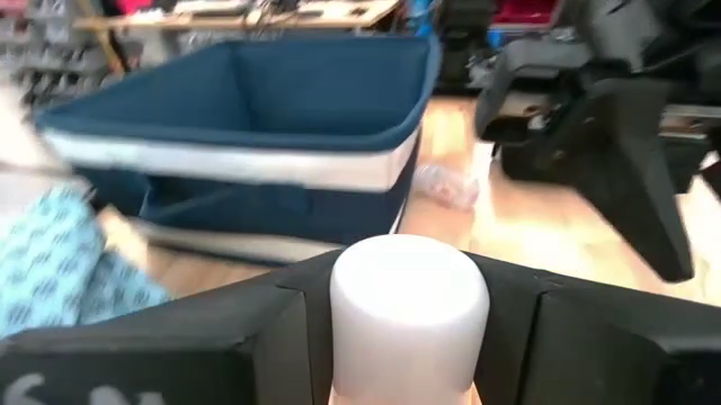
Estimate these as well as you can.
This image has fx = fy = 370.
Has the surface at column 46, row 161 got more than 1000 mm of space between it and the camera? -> Yes.
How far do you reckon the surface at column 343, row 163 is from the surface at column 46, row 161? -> 2953 mm.
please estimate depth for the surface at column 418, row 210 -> 368 mm.
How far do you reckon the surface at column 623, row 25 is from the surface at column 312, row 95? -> 364 mm.
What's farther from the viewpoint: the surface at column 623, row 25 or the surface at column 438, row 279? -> The surface at column 623, row 25.
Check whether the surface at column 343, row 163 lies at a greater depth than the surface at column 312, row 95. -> No.
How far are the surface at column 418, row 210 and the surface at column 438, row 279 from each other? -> 284 mm.
